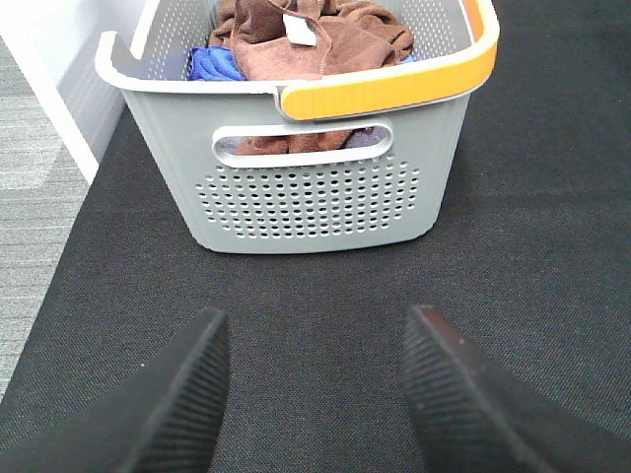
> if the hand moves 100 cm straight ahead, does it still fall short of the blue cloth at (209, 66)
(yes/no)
no
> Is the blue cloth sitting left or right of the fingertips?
left
